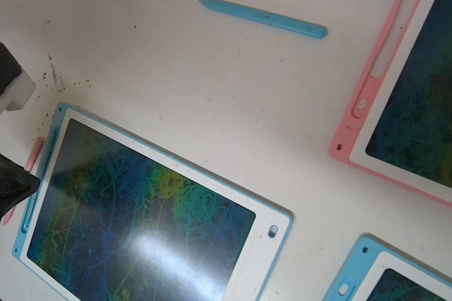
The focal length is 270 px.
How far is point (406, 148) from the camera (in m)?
0.20
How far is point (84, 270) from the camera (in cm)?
29.5
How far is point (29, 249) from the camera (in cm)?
32.6
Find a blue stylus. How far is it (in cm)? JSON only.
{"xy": [298, 26], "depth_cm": 22.5}
